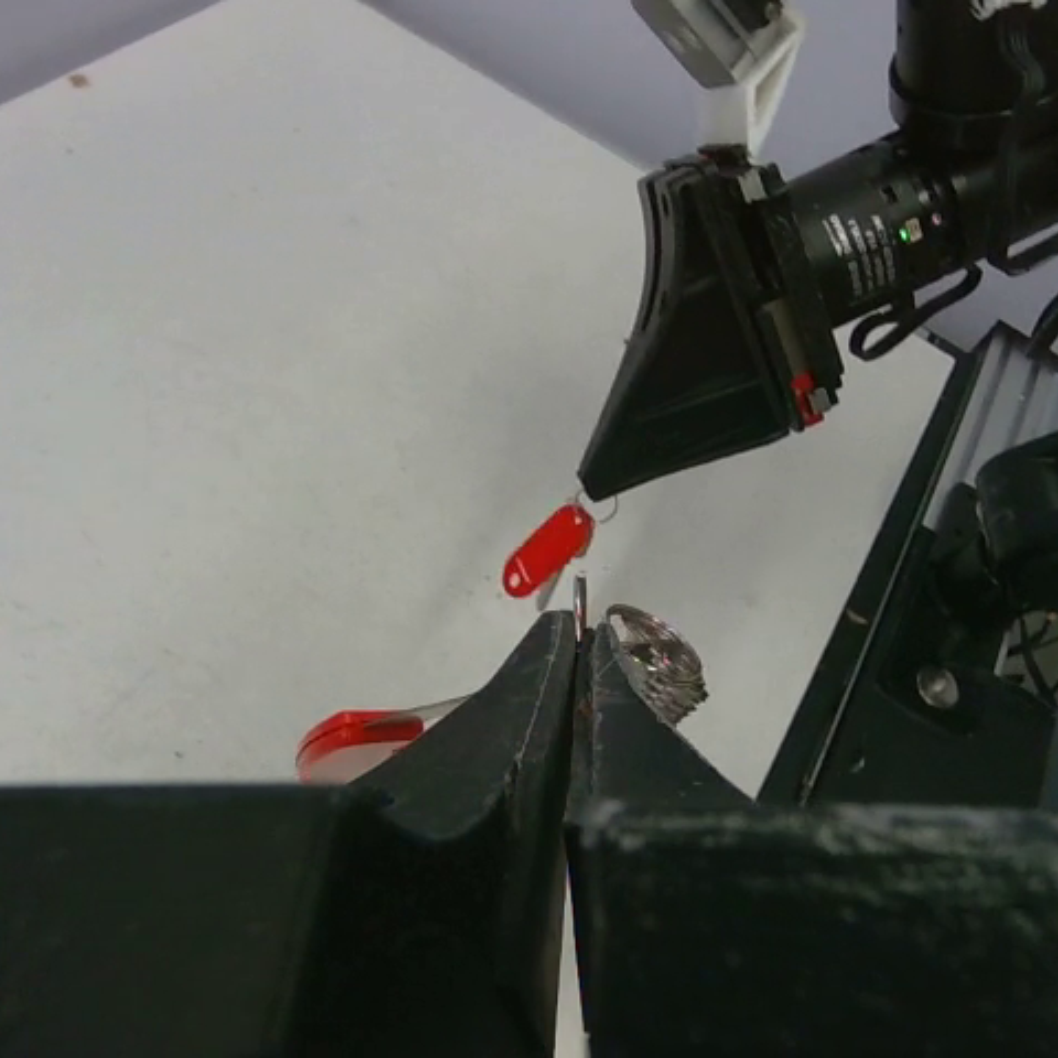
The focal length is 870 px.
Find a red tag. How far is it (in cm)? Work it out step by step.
Pixel: (563, 534)
Edges: (508, 592), (588, 512)
Span in the image = sqrt((588 - 508)^2 + (592 - 512)^2) = 113 px
Physical span ≈ 4.7 cm
Depth = focal length * physical span / span in the image = 870 * 4.7 / 113 = 36.2 cm
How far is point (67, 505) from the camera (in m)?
0.49
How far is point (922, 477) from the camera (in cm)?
66.9
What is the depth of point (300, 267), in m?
0.61
